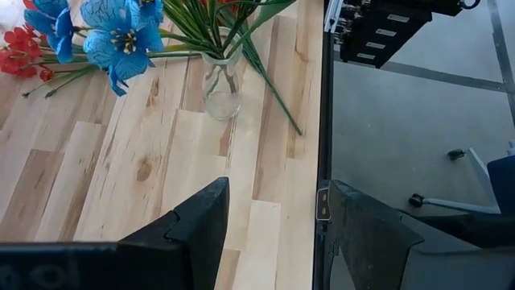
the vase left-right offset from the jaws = left by 7 cm
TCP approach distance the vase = 32 cm
